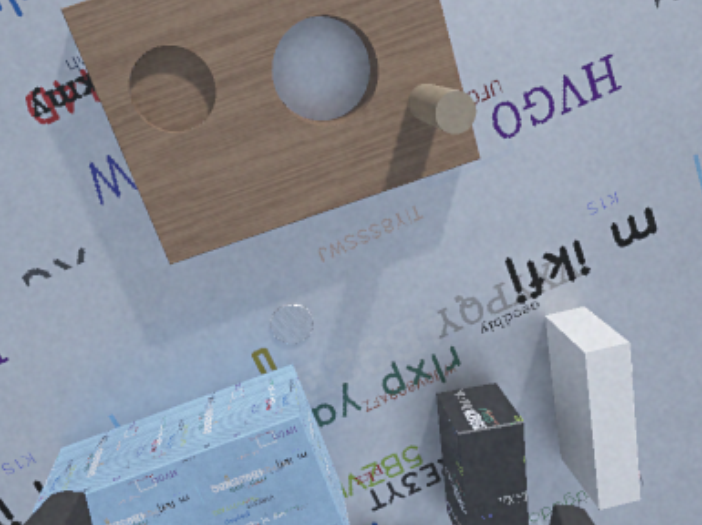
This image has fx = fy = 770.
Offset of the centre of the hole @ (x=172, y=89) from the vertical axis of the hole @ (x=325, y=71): 6.2cm
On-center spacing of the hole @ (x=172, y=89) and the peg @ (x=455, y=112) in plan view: 10.4cm
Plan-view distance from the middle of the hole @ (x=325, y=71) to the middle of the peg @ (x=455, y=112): 4.4cm
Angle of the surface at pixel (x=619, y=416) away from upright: 90°
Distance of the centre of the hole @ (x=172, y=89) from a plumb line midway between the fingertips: 6.2cm
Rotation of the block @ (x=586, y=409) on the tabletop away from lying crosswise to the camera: 79°
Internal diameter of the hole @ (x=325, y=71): 4.4cm
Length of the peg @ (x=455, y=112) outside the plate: 5.1cm
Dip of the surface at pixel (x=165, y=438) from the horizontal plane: 90°
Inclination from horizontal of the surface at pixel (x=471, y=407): 90°
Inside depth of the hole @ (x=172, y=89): 0.6cm
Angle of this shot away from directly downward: 17°
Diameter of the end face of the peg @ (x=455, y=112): 1.5cm
